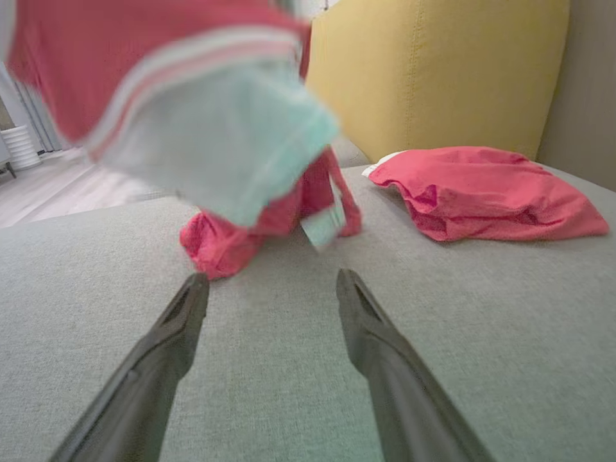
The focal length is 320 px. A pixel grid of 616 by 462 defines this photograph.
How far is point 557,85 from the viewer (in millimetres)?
656

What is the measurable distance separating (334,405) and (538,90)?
2.319 feet

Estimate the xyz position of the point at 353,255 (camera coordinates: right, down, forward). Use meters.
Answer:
(0.038, 0.021, 0.281)

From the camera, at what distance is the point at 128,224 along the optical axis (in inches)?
14.83

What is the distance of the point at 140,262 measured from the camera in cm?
29.3

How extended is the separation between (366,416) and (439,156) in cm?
27.3

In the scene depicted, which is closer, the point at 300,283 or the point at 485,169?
the point at 300,283

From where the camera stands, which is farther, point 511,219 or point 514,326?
point 511,219

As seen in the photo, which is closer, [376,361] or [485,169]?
[376,361]

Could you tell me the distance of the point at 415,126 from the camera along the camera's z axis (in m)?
0.64

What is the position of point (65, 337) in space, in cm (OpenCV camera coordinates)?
(-18.6, 8.2, 21.5)

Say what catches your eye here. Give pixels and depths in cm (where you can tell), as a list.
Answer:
- yellow backrest [434, 70]: 59.4 cm
- garment [190, 102]

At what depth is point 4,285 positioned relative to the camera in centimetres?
27.9

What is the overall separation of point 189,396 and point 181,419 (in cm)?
1.4

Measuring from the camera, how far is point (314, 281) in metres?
0.25

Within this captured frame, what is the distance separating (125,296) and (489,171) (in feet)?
1.15

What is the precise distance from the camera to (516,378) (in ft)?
0.60

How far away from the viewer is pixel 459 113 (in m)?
0.63
